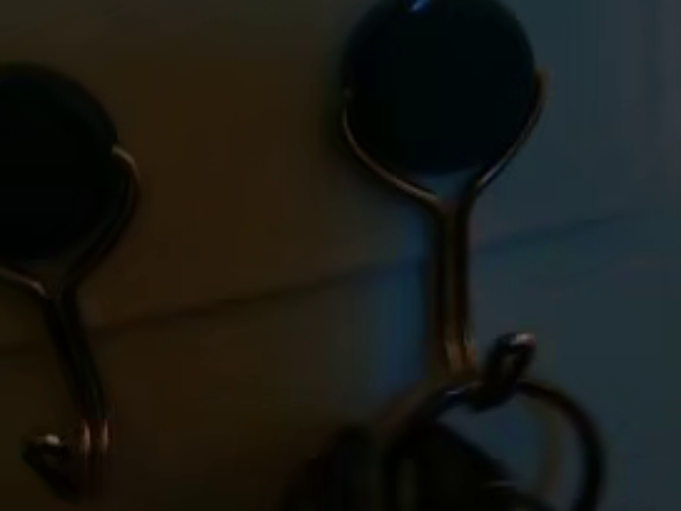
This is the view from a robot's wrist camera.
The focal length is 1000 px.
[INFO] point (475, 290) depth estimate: 0.117m.
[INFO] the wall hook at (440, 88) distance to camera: 0.107m.
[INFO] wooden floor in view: False.
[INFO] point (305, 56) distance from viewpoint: 0.102m.
